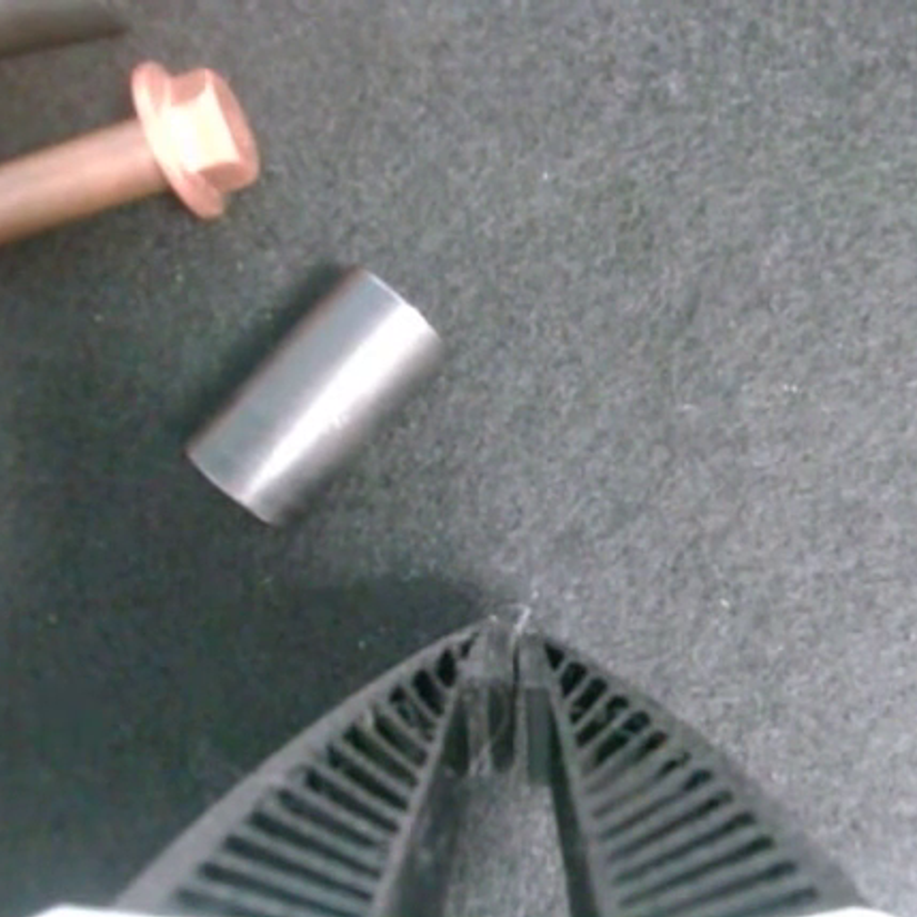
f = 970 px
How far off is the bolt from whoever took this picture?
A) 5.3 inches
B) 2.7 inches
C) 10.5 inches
A
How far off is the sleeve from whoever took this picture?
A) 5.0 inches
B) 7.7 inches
A
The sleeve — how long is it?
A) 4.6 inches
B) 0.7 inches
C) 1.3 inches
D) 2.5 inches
C
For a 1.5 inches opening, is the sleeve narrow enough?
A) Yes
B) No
A
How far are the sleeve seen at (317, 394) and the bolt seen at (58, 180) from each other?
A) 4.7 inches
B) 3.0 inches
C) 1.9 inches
C
